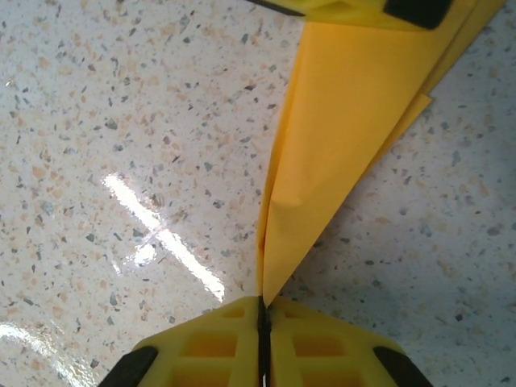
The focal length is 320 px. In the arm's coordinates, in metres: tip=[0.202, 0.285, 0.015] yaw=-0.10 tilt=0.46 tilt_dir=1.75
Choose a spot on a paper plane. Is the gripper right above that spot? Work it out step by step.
Paper plane: pixel (339, 137)
Going straight down, the gripper lands at: (267, 303)
Error right in the picture ≈ 0.022 m
Error up in the picture ≈ 0.052 m
Picture right, in the arm's axes = (cos(yaw), sin(yaw)) = (cos(-0.10), sin(-0.10)) = (0.995, -0.100)
Picture up, in the arm's axes = (-sin(yaw), cos(yaw)) = (0.100, 0.995)
Move = error right × picture right + error up × picture up = 0.022 × (0.995, -0.100) + 0.052 × (0.100, 0.995) = (0.027, 0.050) m
New position = tip + move = (0.202, 0.285) + (0.027, 0.050) = (0.229, 0.335) m
Length of the move = √(0.027² + 0.050²) = 0.057 m
Lined up (within 0.02 m)? 0.057 ≥ 0.02, so no
